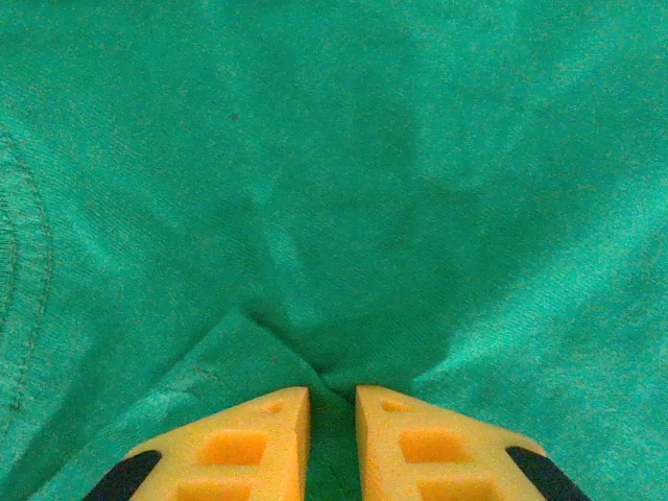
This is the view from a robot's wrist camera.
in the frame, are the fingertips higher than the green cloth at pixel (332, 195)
no
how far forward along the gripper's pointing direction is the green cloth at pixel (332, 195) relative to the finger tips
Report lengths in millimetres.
10 mm
